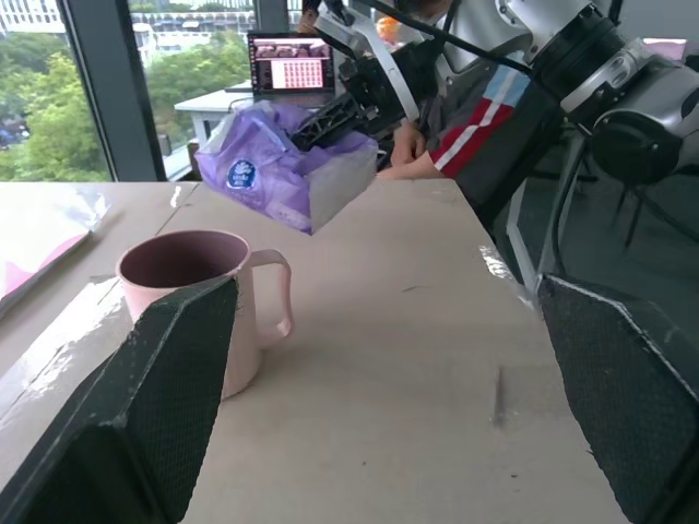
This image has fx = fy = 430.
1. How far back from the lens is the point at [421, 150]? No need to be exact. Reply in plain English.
The camera sees the point at [421, 150] at a depth of 0.90 metres.
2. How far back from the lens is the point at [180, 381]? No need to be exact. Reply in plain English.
The camera sees the point at [180, 381] at a depth of 0.07 metres.
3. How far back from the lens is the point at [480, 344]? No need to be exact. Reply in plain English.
The camera sees the point at [480, 344] at a depth of 0.34 metres.
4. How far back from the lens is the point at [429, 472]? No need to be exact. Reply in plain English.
The camera sees the point at [429, 472] at a depth of 0.25 metres.
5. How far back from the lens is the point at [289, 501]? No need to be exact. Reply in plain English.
The camera sees the point at [289, 501] at a depth of 0.23 metres.
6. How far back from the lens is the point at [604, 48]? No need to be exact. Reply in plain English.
The camera sees the point at [604, 48] at a depth of 0.29 metres.
